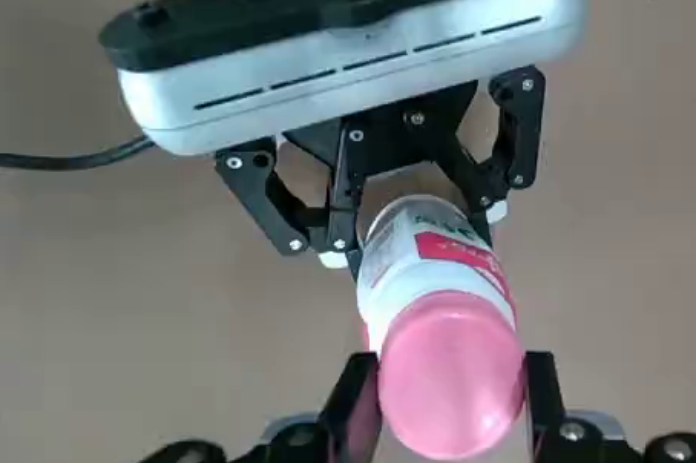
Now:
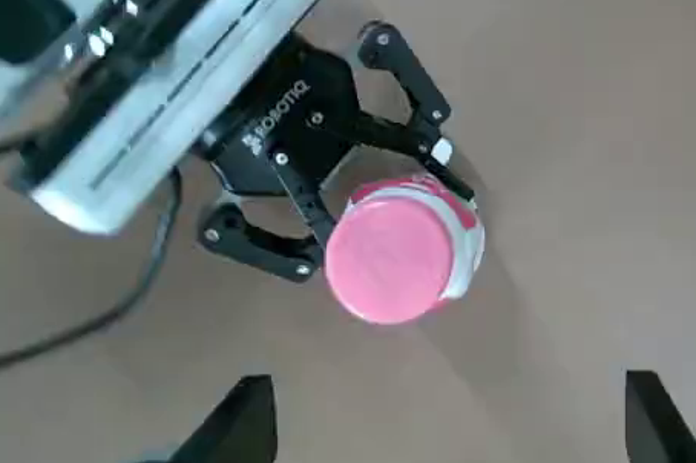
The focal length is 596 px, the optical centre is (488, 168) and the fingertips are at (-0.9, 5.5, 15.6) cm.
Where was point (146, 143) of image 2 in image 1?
[289, 93]
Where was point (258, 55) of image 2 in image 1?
[461, 77]
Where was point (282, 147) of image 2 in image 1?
[365, 125]
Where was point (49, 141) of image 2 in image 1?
[190, 31]
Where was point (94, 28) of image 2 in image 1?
out of view
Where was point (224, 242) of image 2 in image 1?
[238, 174]
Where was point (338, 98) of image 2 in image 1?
[447, 112]
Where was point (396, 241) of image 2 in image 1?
[473, 367]
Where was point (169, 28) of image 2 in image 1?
[405, 0]
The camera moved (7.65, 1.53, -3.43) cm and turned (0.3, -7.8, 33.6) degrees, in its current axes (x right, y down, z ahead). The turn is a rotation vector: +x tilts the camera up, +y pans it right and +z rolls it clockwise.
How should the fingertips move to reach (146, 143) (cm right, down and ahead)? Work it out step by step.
In image 1: (289, 93)
Lens distortion: small
Without the rotation = (289, 93) rotated by (-0.3, 7.8, -33.6) degrees = (365, 194)
Shift in x = 365 − 146 = 219 px
Pixels from centre = 365 − 488 = -123 px
Depth = (focal length × move right − pixels from centre × move ahead) ÷ shift = (596 × 7.65 − (-123) × (-3.43)) ÷ 219 = (4559.4 − 421.89) ÷ 219 = 4137.51 ÷ 219 = 18.9 cm
Right of the camera = (x − centre x) × depth ÷ focal length = (146 − 488) × 18.9 ÷ 596 = -10.8 cm
Down from the camera = (y − centre y) × depth ÷ focal length = (143 − 168) × 18.9 ÷ 596 = -0.8 cm
From the fingertips = (right, down, depth) − fingertips = (-10.8, -0.8, 18.9) − (-0.9, 5.5, 15.6) = (-9.9, -6.3, 3.3) cm
Between the fingers? no
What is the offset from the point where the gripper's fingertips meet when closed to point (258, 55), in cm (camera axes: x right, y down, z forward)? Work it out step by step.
In image 1: (461, 77)
Lens distortion: small
Without the rotation = (461, 77) rotated by (-0.3, 7.8, -33.6) degrees = (493, 87)
Shift in x = 493 − 258 = 235 px
Pixels from centre = 493 − 488 = 5 px
Depth = (focal length × move right − pixels from centre × move ahead) ÷ shift = (596 × 7.65 − 5 × (-3.43)) ÷ 235 = (4559.4 − (-17.15)) ÷ 235 = 4576.55 ÷ 235 = 19.5 cm
Right of the camera = (x − centre x) × depth ÷ focal length = (258 − 488) × 19.5 ÷ 596 = -7.5 cm
Down from the camera = (y − centre y) × depth ÷ focal length = (55 − 168) × 19.5 ÷ 596 = -3.7 cm
From the fingertips = (right, down, depth) − fingertips = (-7.5, -3.7, 19.5) − (-0.9, 5.5, 15.6) = (-6.6, -9.2, 3.9) cm
Between the fingers? no
